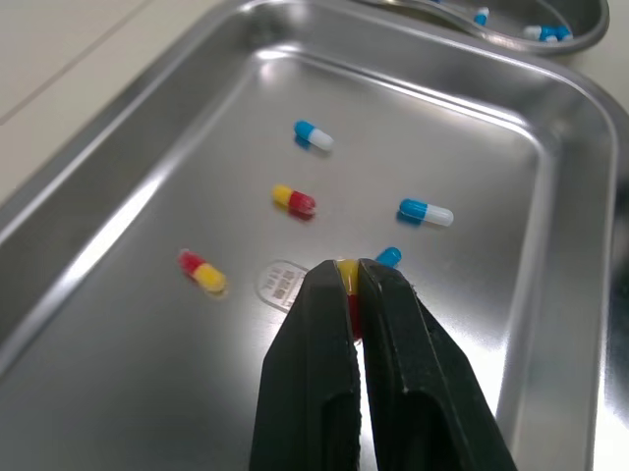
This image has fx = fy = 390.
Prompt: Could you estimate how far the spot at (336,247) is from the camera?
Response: 16.0 cm

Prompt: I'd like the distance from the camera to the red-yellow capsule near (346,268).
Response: 9.7 cm

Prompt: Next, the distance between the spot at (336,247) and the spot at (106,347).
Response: 9.3 cm

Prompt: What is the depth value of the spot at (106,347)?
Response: 13.7 cm

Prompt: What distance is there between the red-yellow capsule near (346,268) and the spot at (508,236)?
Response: 9.8 cm

